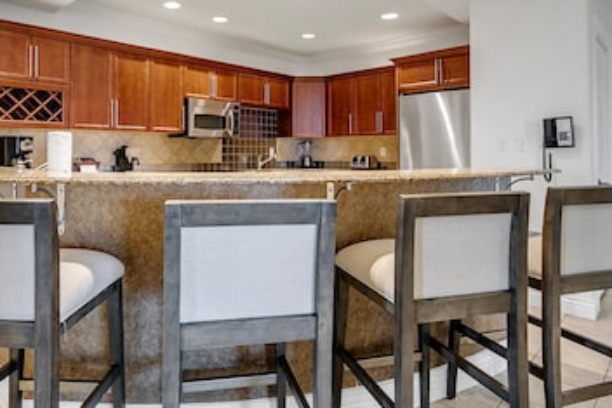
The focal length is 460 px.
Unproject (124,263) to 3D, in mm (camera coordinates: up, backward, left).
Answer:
(-220, -1740, 703)

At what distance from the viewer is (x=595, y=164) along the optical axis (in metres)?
3.23

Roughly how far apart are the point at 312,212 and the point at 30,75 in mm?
3290

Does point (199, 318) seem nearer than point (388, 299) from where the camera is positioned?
Yes

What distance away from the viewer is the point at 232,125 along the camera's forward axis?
16.9 ft

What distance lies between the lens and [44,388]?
1.17 m

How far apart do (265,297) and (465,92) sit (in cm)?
342

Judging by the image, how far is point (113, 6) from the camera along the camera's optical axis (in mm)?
3915

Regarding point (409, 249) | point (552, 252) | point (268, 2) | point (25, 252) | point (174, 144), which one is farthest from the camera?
point (174, 144)

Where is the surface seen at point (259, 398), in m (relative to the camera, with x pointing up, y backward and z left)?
(-0.74, -1.90, 0.19)

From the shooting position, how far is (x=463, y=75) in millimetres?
4177

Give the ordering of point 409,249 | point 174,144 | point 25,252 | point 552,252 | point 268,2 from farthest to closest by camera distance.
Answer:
point 174,144 → point 268,2 → point 552,252 → point 409,249 → point 25,252

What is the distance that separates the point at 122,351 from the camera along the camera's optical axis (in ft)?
5.34

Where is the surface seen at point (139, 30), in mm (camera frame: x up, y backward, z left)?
(1783, -4372, 1710)

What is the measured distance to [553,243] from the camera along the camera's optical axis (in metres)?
1.66

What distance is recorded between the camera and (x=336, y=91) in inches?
232

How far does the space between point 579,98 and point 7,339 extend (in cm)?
334

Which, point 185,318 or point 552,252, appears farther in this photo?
point 552,252

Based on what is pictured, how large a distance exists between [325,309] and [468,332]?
1.00 metres

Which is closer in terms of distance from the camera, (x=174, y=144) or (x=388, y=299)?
(x=388, y=299)

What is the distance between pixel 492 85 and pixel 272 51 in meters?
3.11

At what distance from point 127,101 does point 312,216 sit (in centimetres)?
351

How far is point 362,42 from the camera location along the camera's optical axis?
214 inches
